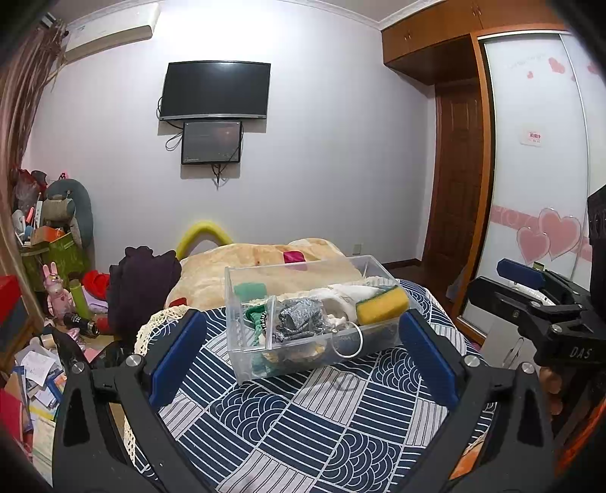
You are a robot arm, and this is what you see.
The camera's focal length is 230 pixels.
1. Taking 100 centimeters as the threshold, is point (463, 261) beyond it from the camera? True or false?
True
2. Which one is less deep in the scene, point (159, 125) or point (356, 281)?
The nearer one is point (356, 281).
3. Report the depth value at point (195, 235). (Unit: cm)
151 centimeters or so.
